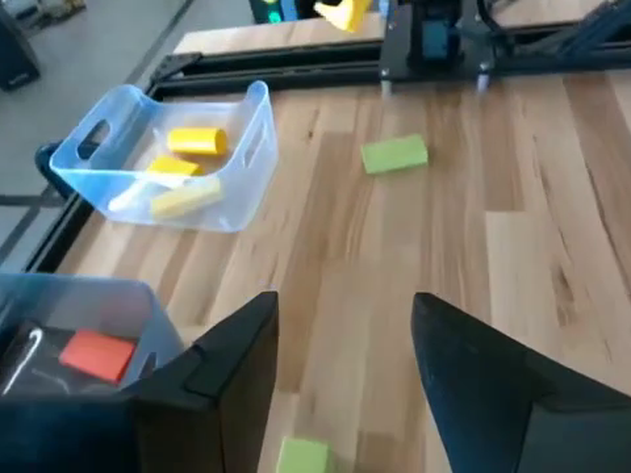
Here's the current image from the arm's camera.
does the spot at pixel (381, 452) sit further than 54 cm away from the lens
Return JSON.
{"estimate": false}

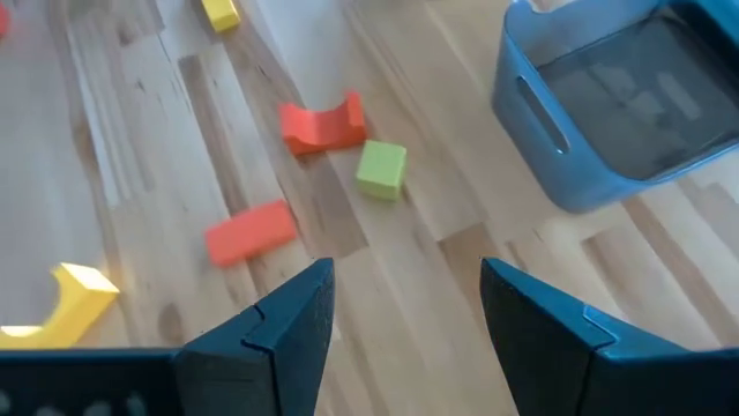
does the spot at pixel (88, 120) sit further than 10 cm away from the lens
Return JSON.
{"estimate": true}

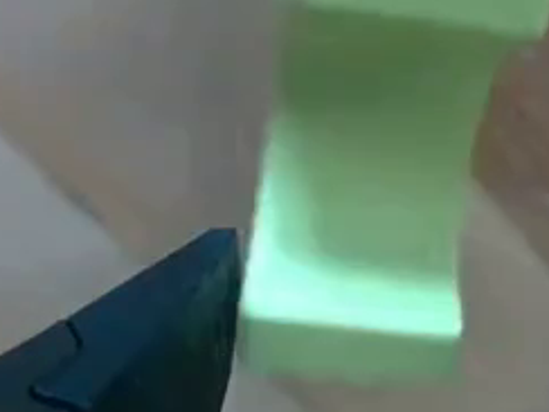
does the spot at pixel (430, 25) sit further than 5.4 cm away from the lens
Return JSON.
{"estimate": true}

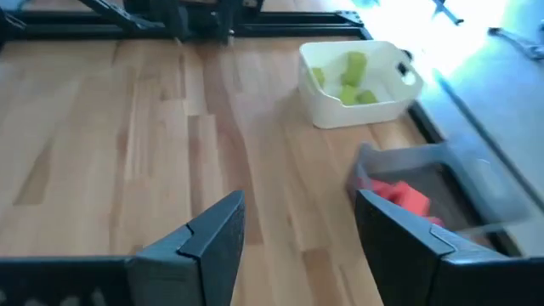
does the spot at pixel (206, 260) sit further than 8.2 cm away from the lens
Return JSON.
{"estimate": false}

